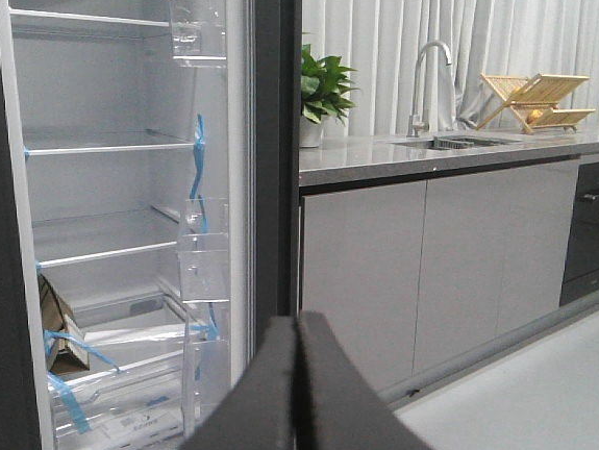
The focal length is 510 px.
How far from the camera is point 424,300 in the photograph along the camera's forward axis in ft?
5.450

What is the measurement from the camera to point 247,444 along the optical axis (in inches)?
2.69

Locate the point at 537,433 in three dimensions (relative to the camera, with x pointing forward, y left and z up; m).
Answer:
(1.514, -0.688, -0.604)

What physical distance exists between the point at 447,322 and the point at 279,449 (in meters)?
1.790

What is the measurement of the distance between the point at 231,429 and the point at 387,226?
1446 mm

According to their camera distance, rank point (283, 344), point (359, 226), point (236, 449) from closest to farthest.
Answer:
point (236, 449) → point (283, 344) → point (359, 226)

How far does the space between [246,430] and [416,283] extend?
1604mm

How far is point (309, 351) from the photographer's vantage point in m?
0.095

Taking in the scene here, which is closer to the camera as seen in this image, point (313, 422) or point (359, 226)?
point (313, 422)

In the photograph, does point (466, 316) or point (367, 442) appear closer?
point (367, 442)

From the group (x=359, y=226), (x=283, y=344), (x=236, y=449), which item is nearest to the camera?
(x=236, y=449)

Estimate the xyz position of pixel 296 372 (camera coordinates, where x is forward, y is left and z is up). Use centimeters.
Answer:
(9.1, 0.1, -2.6)

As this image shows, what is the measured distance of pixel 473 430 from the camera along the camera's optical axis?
1.508m

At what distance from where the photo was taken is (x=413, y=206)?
1.547 metres

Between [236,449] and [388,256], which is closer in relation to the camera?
[236,449]

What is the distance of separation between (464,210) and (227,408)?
1.716 meters

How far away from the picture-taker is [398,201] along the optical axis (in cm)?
150.3

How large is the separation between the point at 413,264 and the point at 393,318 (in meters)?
0.178

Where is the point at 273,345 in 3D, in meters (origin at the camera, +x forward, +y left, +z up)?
(0.097, 0.005, -0.023)

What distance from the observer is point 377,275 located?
4.952ft

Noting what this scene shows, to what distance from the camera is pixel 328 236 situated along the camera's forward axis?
1364mm

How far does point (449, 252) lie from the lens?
5.557ft

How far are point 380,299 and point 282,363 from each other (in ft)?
4.859
